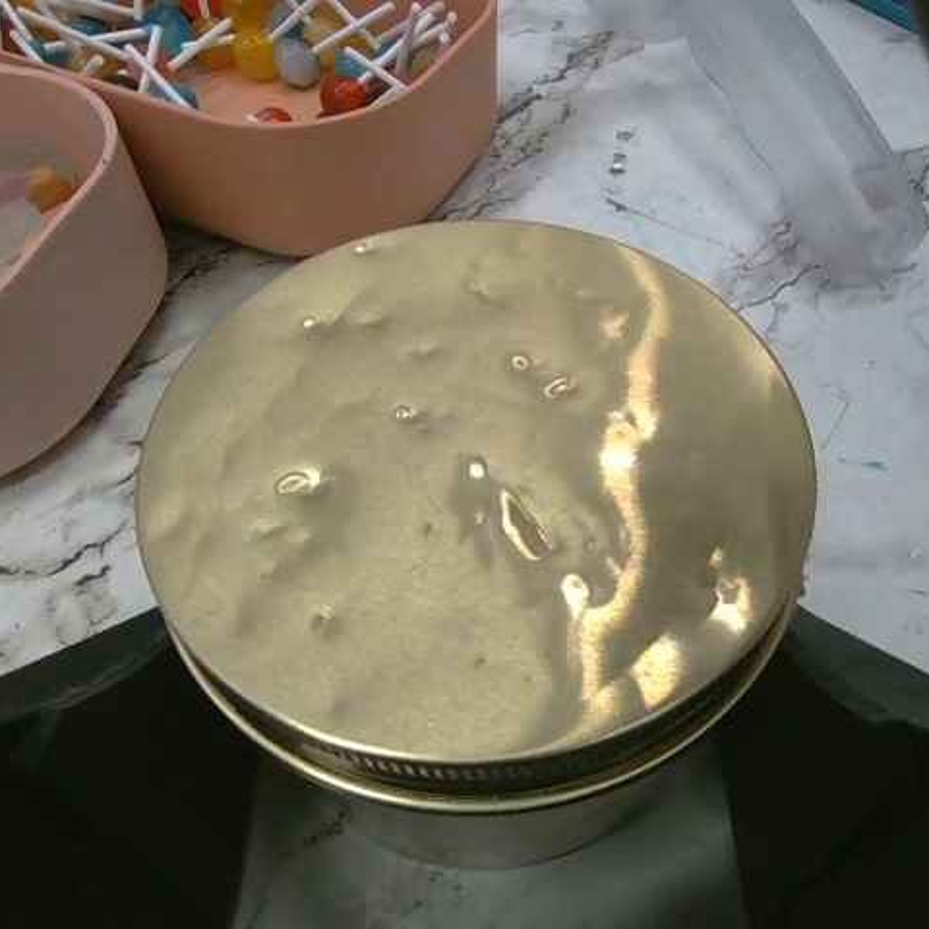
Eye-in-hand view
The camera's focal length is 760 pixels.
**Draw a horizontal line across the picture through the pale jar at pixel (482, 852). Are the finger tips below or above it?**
Above.

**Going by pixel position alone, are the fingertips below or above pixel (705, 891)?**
Above.

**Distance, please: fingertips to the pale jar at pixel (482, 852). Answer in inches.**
2.1

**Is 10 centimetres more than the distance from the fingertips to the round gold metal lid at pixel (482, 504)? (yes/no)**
Yes.

